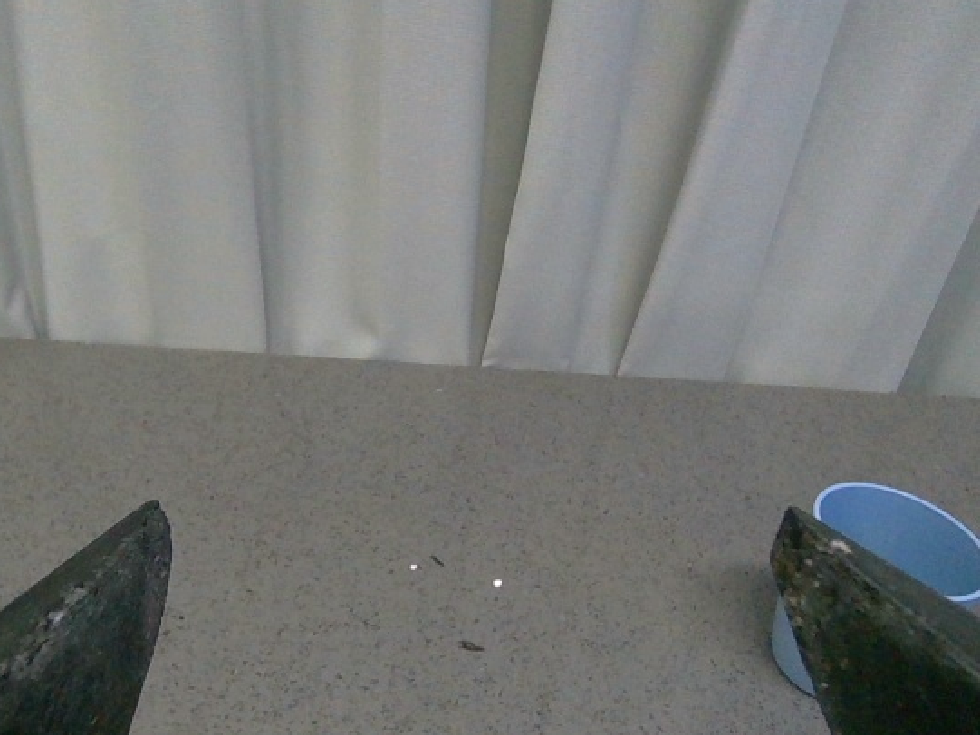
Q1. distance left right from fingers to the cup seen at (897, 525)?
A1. Right by 25.8 centimetres.

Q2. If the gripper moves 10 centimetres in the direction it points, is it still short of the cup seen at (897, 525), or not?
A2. Yes.

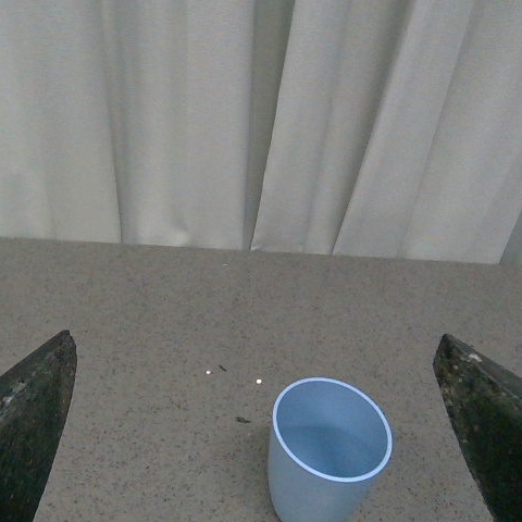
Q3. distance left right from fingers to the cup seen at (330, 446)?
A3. Right by 8.3 centimetres.

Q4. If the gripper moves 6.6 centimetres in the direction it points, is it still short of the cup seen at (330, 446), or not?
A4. Yes.

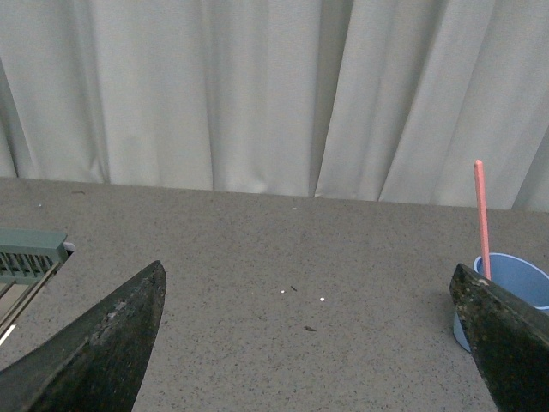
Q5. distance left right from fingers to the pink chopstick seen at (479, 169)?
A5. Right by 18.6 centimetres.

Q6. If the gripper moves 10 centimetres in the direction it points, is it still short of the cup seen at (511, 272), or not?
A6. Yes.

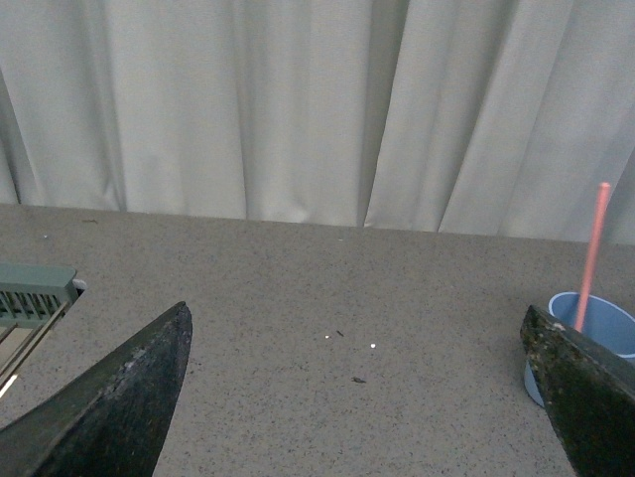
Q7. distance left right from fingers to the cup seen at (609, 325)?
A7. Right by 27.2 centimetres.

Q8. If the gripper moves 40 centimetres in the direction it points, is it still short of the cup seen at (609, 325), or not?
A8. No.

